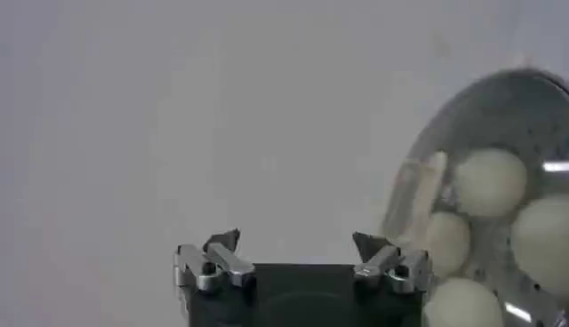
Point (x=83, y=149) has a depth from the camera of 0.61 m.
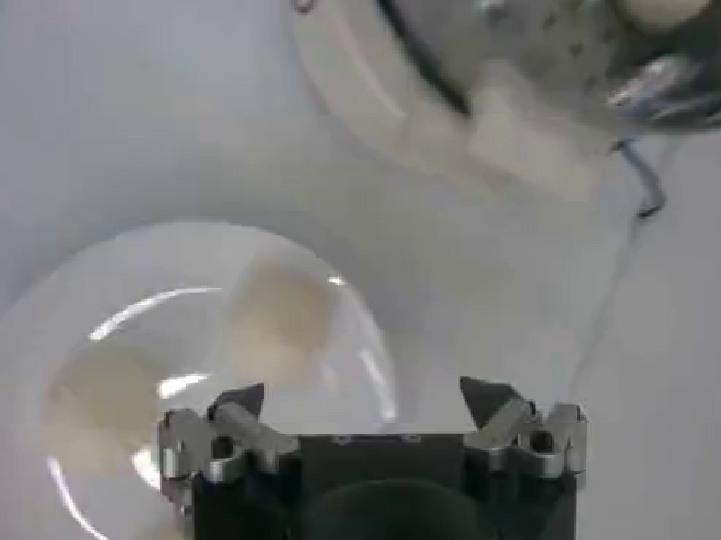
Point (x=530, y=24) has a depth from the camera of 0.30 m.
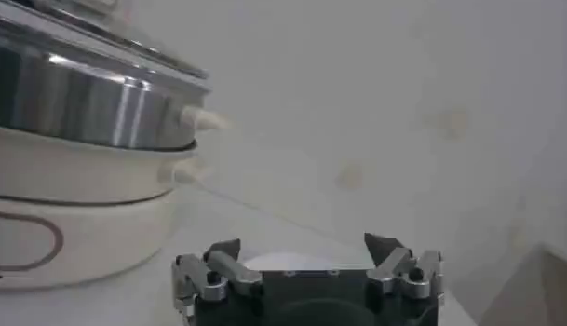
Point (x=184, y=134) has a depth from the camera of 0.34 m.
